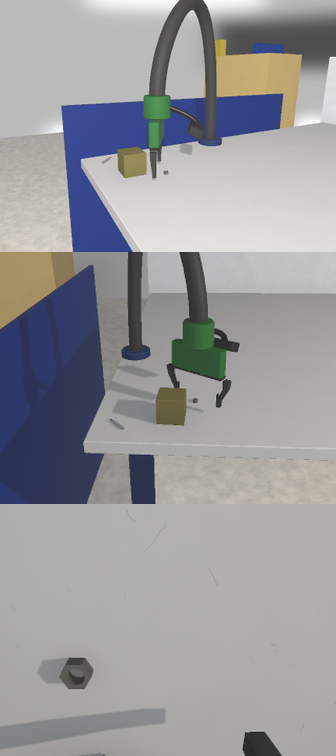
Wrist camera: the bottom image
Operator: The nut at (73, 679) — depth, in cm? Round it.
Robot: Roughly 13 centimeters
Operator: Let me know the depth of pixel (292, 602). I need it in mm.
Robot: Roughly 130 millimeters
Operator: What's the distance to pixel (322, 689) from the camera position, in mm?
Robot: Roughly 149 millimeters
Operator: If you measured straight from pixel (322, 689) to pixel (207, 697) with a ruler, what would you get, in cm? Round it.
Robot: Roughly 6 centimeters
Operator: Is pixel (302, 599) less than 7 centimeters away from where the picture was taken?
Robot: No
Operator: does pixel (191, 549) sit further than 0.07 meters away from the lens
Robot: Yes
